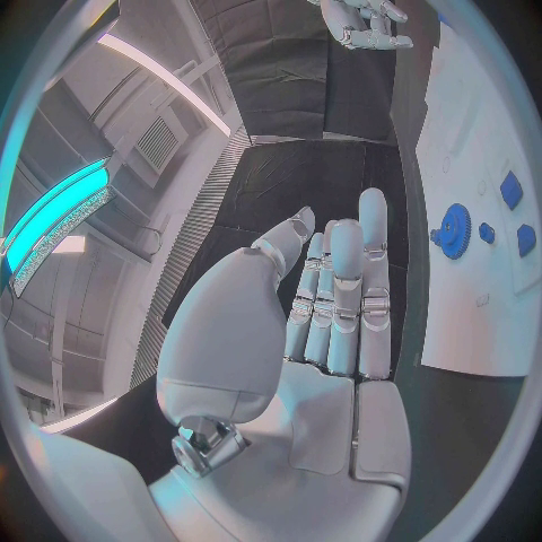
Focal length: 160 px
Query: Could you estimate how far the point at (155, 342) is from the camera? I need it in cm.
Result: 107.8
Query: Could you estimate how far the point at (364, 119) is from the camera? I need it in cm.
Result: 72.5
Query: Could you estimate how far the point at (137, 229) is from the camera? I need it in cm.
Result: 164.8
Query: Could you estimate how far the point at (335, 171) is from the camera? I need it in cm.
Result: 88.8
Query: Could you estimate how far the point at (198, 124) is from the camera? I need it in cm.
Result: 183.5
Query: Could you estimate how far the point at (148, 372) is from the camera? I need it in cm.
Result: 101.8
